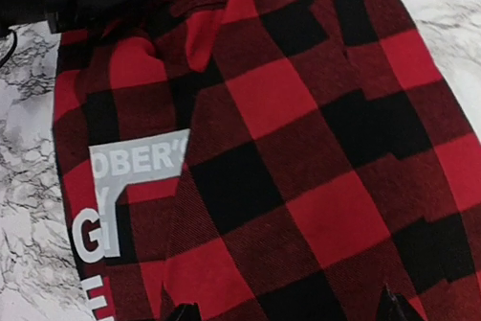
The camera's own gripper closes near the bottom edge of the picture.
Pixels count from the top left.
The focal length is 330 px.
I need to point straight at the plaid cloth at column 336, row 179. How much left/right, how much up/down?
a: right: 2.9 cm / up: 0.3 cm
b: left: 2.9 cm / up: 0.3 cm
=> a
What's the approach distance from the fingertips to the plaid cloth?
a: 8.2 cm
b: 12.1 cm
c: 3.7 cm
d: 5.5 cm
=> a
